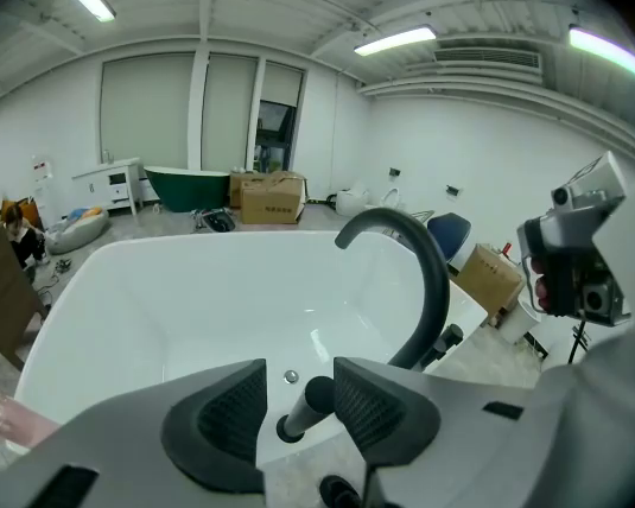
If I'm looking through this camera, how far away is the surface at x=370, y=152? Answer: 3.59 m
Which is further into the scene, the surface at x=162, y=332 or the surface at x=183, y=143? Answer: the surface at x=183, y=143
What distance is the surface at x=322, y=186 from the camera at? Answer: 3.89 m
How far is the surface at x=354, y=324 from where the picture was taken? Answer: 1.06 m
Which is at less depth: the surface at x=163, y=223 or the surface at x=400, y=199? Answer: the surface at x=163, y=223
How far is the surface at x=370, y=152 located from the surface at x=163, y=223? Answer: 4.00 m
